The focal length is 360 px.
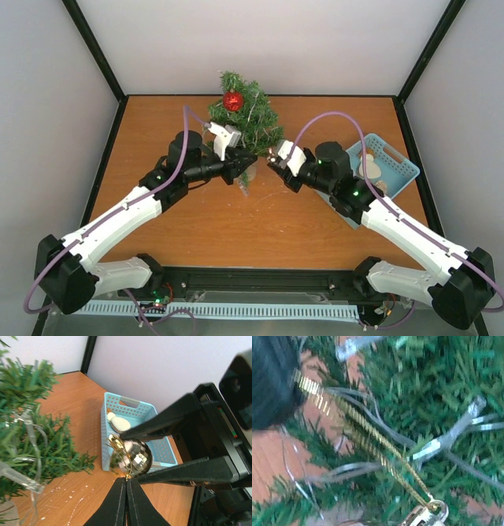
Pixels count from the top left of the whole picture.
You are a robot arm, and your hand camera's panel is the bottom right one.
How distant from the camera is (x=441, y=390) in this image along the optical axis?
0.177m

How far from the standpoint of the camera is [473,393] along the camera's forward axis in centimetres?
16.2

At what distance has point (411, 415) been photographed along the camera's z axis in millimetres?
194

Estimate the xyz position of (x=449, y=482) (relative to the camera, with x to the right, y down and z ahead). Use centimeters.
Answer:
(3.4, 2.5, 17.0)

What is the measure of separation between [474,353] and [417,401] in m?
0.048

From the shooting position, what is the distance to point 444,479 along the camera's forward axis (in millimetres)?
168

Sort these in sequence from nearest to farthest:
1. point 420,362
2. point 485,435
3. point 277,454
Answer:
point 420,362 → point 485,435 → point 277,454

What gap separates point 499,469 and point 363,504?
9.7 centimetres

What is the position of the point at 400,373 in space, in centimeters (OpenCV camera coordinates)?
(1.0, -2.5, 15.5)

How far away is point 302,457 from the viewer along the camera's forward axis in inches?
17.65

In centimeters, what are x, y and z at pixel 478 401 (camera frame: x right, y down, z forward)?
(4.0, -1.2, 14.5)

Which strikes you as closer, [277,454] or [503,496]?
[503,496]

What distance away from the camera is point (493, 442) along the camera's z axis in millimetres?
187

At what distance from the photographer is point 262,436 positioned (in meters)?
0.449

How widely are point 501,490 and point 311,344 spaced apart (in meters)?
0.160

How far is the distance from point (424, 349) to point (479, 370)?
2.5 cm

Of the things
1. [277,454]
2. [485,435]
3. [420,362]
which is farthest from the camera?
[277,454]

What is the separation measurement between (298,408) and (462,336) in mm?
94

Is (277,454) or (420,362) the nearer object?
(420,362)

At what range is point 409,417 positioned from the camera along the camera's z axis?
0.195 m

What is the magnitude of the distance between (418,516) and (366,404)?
0.130m

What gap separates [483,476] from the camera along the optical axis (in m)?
0.176
